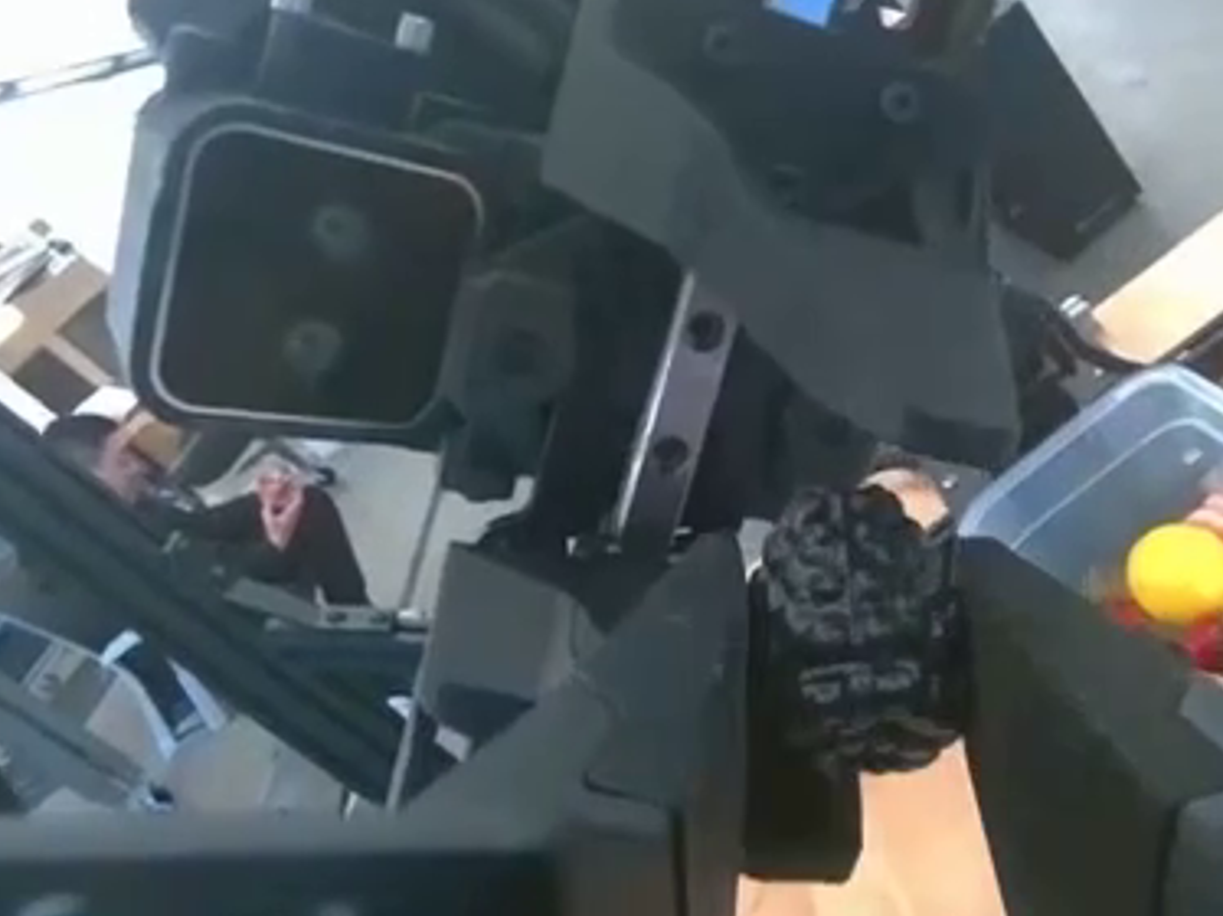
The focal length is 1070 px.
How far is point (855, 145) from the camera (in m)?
0.150
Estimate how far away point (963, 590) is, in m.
0.098
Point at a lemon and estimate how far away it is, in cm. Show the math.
Location: (1182, 561)
Edge pixels: (1185, 525), (1185, 623)
Apparent size = 623 - 525 = 98 px
Physical size: about 4.1 cm
Depth = focal length * physical size / apparent size = 1070 * 4.1 / 98 = 44.8 cm
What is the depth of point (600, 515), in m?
0.178
